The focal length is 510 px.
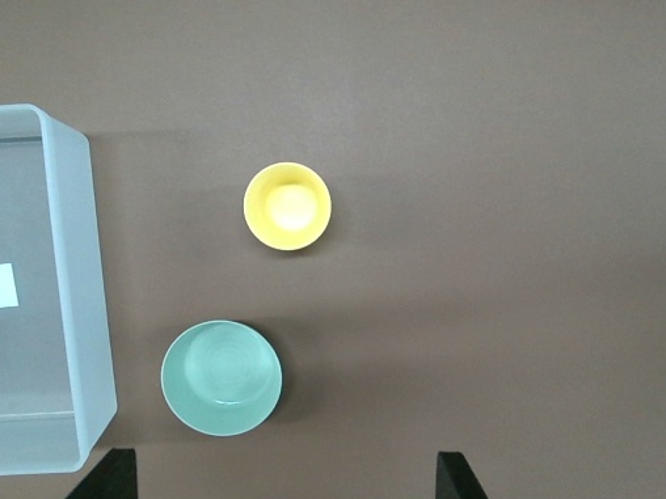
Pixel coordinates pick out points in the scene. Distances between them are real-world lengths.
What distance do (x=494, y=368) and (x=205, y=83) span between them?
16.81 inches

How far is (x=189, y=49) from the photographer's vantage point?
1.658ft

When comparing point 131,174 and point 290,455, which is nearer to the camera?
point 131,174

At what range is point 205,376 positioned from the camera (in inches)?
21.35

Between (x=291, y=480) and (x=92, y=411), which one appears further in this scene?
(x=291, y=480)

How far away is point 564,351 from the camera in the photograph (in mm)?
554

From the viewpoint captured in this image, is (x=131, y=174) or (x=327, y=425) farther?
(x=327, y=425)

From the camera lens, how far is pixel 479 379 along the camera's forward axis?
0.553 meters

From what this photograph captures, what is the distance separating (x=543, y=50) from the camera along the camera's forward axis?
52.0 centimetres

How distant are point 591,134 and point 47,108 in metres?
0.554

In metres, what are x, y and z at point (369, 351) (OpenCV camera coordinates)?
(0.039, 0.110, 0.546)

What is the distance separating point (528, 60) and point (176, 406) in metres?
0.501

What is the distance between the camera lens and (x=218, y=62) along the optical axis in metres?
0.508

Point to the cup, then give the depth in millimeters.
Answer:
(286,207), 520 millimeters

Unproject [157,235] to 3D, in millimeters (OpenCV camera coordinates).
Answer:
(-182, -15, 524)

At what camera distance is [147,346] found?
0.536 meters

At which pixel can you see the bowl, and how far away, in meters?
[220,377], 0.543 meters

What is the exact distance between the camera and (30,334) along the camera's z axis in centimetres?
52.8

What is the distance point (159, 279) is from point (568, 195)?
0.437 metres
